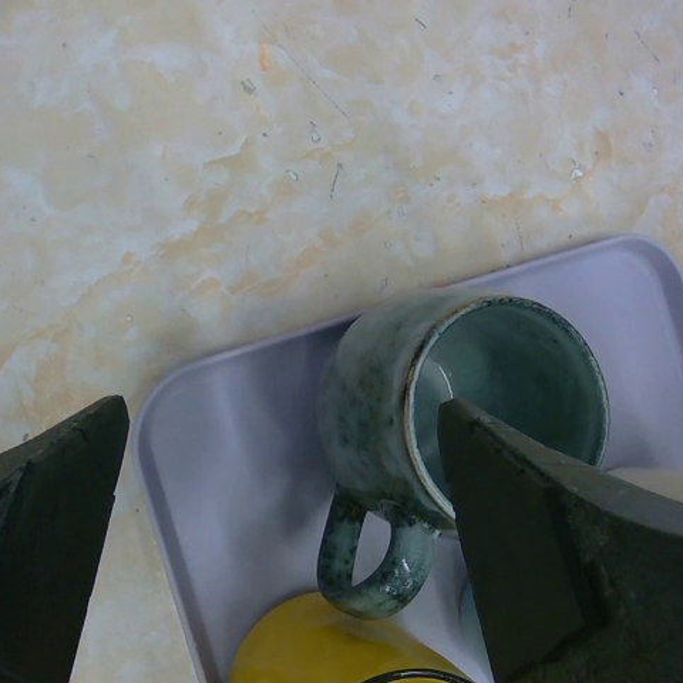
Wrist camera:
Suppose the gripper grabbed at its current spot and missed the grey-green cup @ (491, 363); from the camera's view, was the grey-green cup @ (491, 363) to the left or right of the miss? Right.
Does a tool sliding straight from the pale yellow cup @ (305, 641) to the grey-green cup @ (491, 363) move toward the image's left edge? No.
